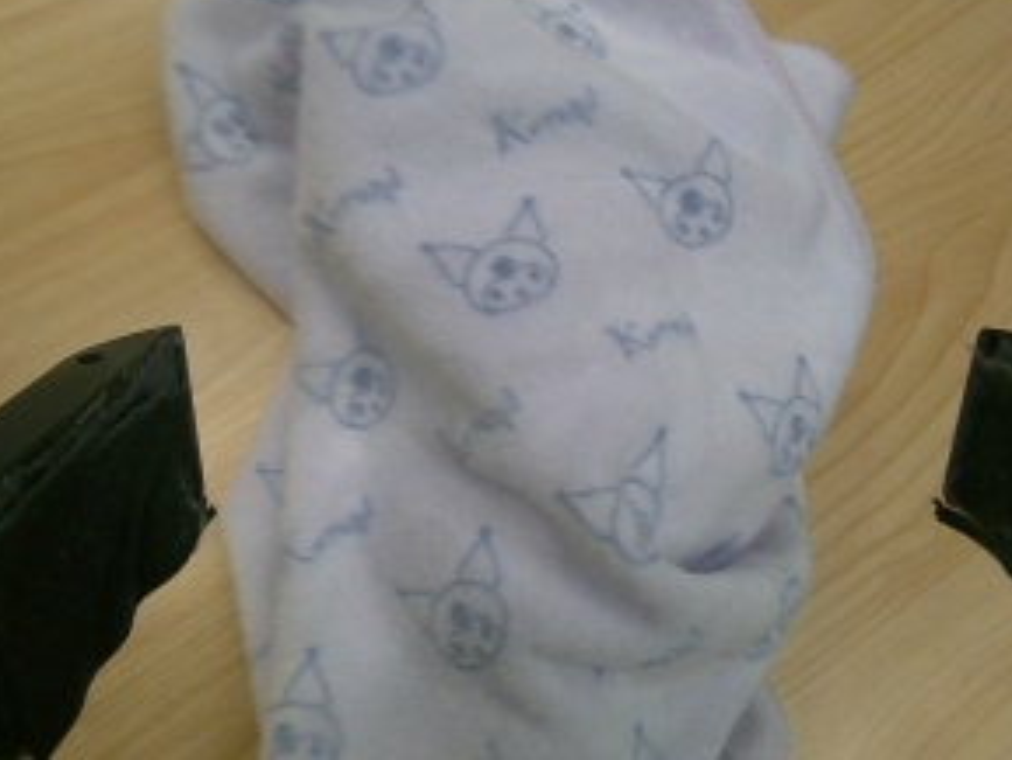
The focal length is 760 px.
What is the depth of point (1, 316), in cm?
20.3
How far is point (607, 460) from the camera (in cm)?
15.0
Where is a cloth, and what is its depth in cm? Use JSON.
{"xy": [506, 127], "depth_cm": 17.6}
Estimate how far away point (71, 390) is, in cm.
7.2
